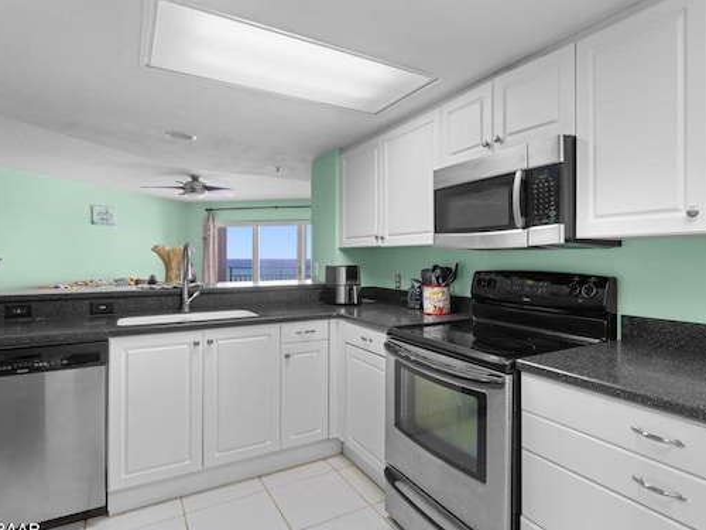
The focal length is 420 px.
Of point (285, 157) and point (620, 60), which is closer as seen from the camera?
point (620, 60)

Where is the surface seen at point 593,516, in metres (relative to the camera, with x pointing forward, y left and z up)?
(1.21, -0.71, -0.73)

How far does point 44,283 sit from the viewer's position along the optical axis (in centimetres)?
606

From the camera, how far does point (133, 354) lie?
7.07 feet

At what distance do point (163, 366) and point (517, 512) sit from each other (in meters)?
1.76

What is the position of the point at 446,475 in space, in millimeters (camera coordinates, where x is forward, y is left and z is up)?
(1677, -378, -836)

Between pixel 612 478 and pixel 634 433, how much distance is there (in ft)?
0.52

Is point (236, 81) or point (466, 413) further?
point (236, 81)

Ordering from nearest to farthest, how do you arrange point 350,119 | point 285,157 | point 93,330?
1. point 93,330
2. point 350,119
3. point 285,157

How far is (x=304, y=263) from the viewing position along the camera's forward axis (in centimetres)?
871

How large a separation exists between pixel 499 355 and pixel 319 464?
165 centimetres

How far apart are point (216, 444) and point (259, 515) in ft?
1.45

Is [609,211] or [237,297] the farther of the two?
[237,297]

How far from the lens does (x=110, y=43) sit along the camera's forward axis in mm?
1806

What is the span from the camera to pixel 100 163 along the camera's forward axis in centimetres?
493

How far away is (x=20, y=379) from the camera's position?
1.95 metres

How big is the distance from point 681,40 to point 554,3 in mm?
428

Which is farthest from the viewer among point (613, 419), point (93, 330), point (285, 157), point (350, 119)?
point (285, 157)

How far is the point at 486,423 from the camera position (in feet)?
4.93

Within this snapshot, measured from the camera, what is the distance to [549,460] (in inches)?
52.8

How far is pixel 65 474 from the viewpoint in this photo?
2044 millimetres

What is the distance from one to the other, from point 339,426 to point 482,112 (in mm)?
2013

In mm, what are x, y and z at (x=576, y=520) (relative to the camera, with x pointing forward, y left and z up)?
(1257, -681, -774)
